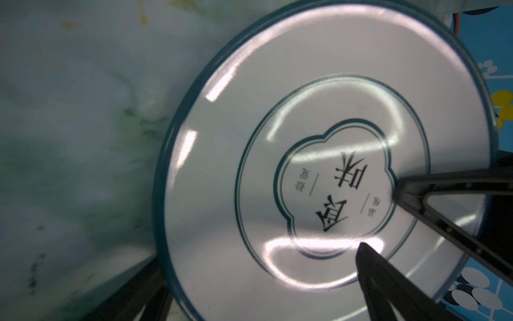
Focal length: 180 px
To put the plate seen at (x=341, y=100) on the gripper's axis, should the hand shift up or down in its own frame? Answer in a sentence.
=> In the gripper's frame, pointing straight at the plate seen at (x=341, y=100) requires the gripper to move up.
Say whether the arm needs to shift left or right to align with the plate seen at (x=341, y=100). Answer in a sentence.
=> Relative to my fingers, the plate is on my right.
